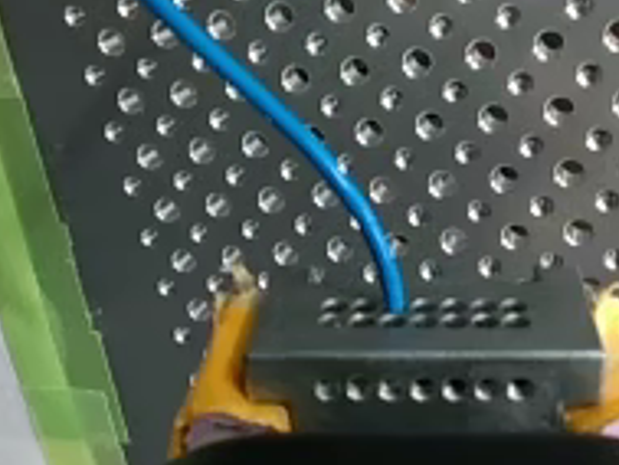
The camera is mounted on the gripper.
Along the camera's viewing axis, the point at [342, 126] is 31.0 cm out.
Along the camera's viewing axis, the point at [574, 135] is 28.4 cm out.
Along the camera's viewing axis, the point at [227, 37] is 31.0 cm out.
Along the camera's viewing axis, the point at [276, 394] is 11.7 cm out.
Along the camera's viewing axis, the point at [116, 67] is 32.9 cm out.
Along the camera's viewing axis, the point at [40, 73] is 34.1 cm out.
